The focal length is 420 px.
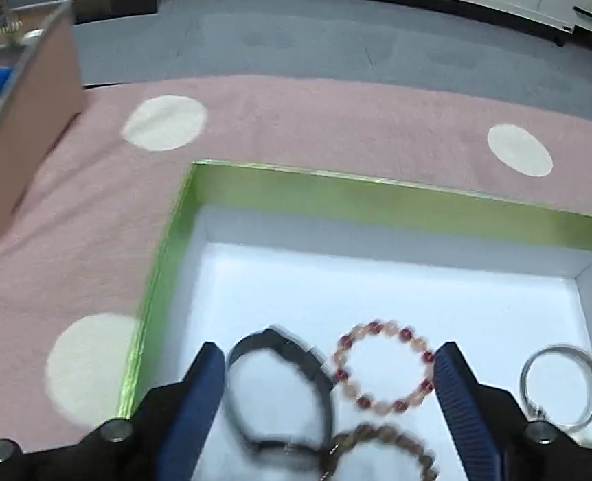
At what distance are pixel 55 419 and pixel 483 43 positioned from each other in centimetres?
177.9

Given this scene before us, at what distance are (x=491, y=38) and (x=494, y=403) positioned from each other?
1839 millimetres

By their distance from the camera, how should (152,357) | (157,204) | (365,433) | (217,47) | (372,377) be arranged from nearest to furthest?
1. (152,357)
2. (365,433)
3. (372,377)
4. (157,204)
5. (217,47)

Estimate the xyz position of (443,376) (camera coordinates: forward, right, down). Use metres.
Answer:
(0.107, 0.040, 0.038)

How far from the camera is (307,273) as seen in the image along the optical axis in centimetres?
25.7

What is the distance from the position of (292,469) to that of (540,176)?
0.323 meters

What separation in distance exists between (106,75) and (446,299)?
47.26 inches

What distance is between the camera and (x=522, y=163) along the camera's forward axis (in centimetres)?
34.5

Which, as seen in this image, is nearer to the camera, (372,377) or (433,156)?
(372,377)

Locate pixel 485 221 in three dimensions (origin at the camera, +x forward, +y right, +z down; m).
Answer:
(0.225, 0.108, -0.011)

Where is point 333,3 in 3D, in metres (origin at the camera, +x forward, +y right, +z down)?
(1.474, 0.133, -0.937)

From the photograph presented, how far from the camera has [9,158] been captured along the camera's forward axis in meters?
0.247

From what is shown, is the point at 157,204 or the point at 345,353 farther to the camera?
the point at 157,204

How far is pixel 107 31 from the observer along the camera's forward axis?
1.254 metres

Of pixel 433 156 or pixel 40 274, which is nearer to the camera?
pixel 40 274

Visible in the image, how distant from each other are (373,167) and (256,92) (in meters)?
0.127

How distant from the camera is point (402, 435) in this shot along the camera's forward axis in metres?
0.199

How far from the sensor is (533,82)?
1330 mm

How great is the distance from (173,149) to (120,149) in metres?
0.044

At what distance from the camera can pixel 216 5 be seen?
1390 mm

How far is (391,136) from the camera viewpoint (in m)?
0.342

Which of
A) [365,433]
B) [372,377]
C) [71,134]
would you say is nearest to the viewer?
[365,433]

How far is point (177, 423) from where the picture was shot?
0.081 meters
